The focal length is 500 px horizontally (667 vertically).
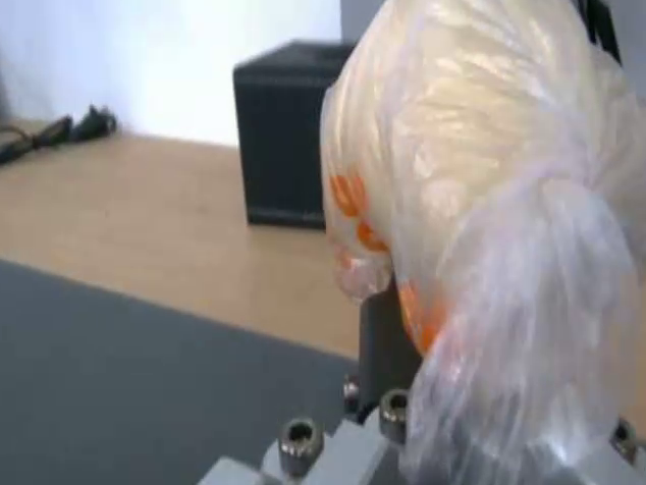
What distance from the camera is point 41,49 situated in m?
0.698

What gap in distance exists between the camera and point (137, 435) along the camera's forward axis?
0.252 m

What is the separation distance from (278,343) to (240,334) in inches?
0.99

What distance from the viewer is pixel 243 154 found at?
40.4cm

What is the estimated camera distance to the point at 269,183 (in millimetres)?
402

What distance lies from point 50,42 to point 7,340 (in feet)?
1.520

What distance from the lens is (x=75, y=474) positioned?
236mm

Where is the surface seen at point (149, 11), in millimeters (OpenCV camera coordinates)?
(-195, -196, 602)

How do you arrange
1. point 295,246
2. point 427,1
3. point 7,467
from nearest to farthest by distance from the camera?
1. point 427,1
2. point 7,467
3. point 295,246

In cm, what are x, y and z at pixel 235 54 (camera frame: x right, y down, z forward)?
(-9.3, -15.3, 56.7)

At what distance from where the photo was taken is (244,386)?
0.273m

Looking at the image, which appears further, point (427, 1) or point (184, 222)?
point (184, 222)

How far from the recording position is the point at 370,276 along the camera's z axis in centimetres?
14.9

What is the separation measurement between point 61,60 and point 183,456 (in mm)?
580

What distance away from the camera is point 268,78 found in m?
0.377

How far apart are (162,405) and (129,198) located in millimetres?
263

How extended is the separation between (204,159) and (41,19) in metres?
0.289

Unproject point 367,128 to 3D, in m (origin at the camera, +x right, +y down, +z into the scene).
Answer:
(0.011, -0.021, 0.123)

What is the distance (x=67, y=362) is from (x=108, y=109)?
0.433 metres

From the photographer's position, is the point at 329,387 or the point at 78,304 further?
the point at 78,304

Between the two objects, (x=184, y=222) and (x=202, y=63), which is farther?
(x=202, y=63)

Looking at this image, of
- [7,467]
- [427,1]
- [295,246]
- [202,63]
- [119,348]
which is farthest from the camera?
[202,63]

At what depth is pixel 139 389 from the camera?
27.6 cm
